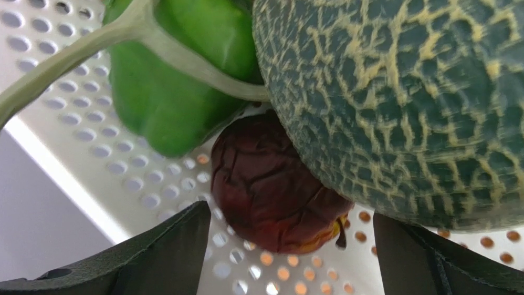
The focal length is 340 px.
### Robot, is the dark red fruit @ x=272, y=183 under 4 centimeters from your finger tips? (Y/N)
Y

### Say whether the arm needs to shift left or right to align with the netted melon @ x=458, y=97.
right

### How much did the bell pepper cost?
The photo doesn't show a price, so I can't tell what it cost.

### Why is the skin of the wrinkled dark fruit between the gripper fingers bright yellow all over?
It isn't bright yellow all over; its skin is mostly a dark red-brown, with a small orange-yellow patch near the bottom.

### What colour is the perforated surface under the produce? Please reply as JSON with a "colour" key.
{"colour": "white"}

